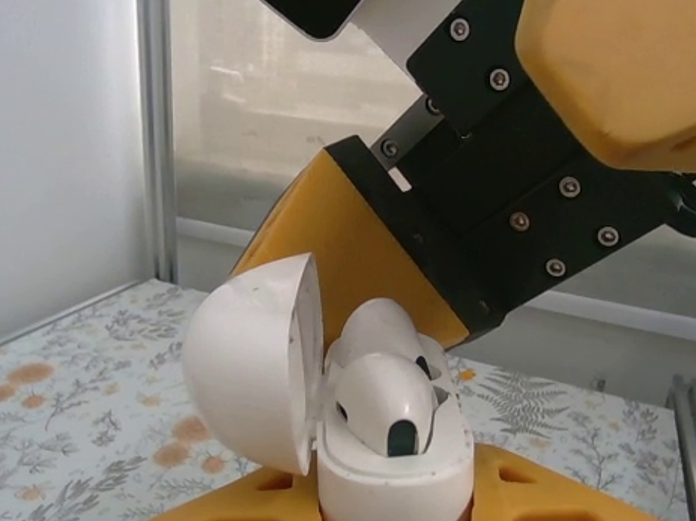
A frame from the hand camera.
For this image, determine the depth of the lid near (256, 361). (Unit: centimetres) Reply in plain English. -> Close to 7.1 centimeters.
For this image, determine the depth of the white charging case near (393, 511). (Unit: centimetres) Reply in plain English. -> Close to 6.6 centimeters.
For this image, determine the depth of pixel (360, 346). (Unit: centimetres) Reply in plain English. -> Close to 8.5 centimeters.
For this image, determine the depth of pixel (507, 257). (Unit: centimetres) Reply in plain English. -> Close to 15.1 centimeters.
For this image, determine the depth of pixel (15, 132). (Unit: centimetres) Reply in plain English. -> Close to 69.9 centimeters.
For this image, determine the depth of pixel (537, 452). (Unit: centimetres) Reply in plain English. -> Close to 54.1 centimeters.
